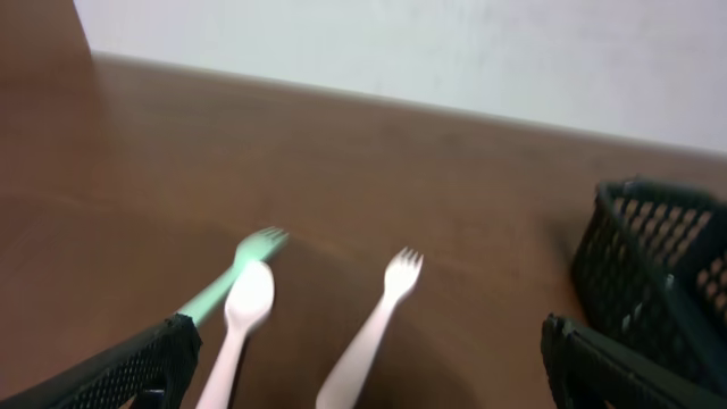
1. If a gradient fades the image to black at its top edge, which of the white serving spoon @ (248, 302) or the white handle @ (218, 387) would be dimmed more?
(A) the white handle
(B) the white serving spoon
B
2. From the wrist camera's view, on which side of the gripper, left or right, could another object sit without sharing the white serving spoon @ (248, 302)'s side?
(A) right
(B) left
A
3. To crop the white fork @ (339, 392) out of this picture while leaving the white handle @ (218, 387) in, which edge, left or right, should the crop come from?
(A) right
(B) left
A
4. If a line-scan sensor read this frame column by column starting from the right edge, which would it capture first, the white handle @ (218, 387) or the white fork @ (339, 392)?
(A) the white handle
(B) the white fork
B
5. Turned upside down, would this picture show the white serving spoon @ (248, 302) on the gripper's left?
(A) no
(B) yes
A
